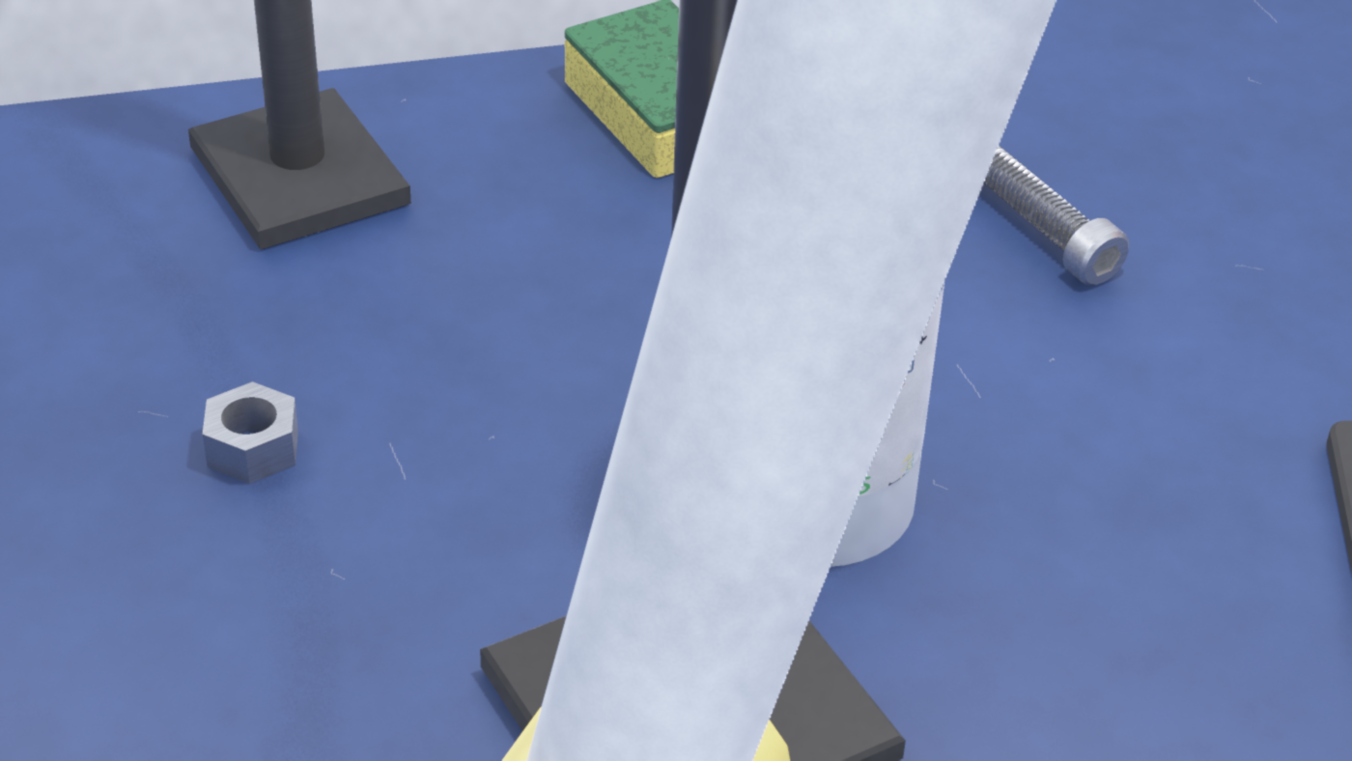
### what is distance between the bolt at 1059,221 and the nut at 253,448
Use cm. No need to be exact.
41

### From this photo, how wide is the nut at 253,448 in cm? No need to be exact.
4

